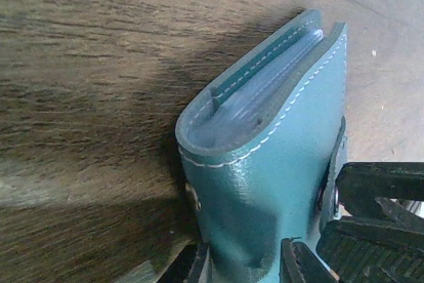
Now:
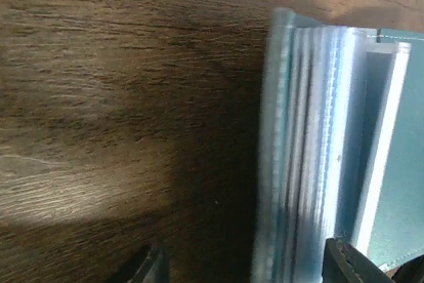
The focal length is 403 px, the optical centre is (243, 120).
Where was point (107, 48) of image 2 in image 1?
[46, 56]
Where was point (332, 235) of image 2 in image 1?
moved
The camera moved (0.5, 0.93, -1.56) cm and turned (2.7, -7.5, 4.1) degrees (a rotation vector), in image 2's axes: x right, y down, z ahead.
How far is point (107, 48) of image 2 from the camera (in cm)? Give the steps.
Same point in image 1: (46, 56)
Lens distortion: small
Without the rotation = (46, 56) rotated by (-2.7, 7.5, -4.1) degrees = (105, 90)
Disparity in y = 90 − 48 = 42 px
Pixels from centre = 90 − 120 = -30 px
Depth = (focal length × move down − pixels from centre × move ahead) / disparity = (403 × 0.93 − (-30) × (-1.56)) / 42 = (374.79 − 46.8) / 42 = 327.99 / 42 = 7.8 cm
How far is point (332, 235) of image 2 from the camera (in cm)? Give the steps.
Same point in image 1: it moved, so can't triangulate
Estimated depth ≈ 10.0 cm
